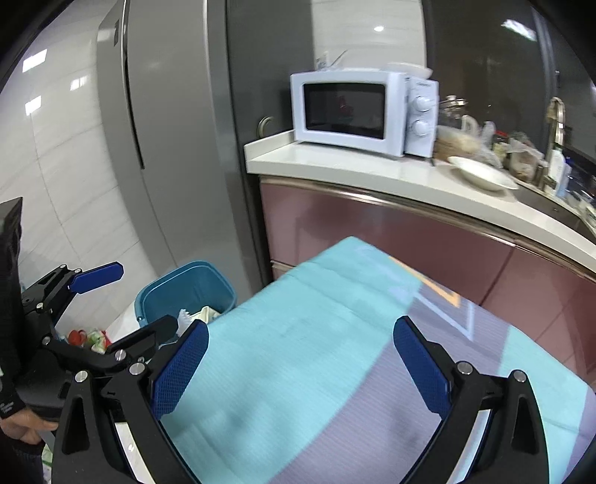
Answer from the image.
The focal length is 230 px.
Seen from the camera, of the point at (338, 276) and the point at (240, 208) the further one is the point at (240, 208).
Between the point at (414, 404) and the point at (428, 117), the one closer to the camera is the point at (414, 404).
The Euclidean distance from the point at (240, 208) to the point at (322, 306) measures 0.49 m.
